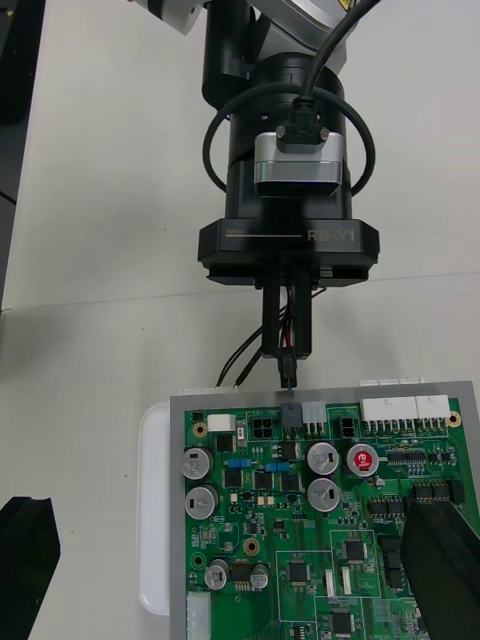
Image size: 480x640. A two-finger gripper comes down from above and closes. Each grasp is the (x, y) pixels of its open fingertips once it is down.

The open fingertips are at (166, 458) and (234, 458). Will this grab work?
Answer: Yes

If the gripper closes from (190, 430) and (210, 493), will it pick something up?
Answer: No

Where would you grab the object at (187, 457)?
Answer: [[174, 464], [224, 455]]

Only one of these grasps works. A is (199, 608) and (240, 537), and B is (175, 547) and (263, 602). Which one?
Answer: A

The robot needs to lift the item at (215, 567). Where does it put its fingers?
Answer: [[214, 603], [223, 540]]

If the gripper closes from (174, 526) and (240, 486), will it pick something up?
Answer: Yes

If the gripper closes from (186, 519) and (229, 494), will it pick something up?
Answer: Yes

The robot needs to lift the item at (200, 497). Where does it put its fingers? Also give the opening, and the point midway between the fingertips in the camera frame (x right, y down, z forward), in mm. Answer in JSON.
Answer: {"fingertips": [[166, 511], [241, 486]], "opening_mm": 48, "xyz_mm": [-19, 108, 238]}

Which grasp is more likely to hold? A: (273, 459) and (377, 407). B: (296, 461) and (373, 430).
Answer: B

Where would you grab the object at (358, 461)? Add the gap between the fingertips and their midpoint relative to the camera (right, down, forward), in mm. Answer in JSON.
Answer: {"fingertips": [[288, 459], [382, 428]], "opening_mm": 59, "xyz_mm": [60, 74, 236]}

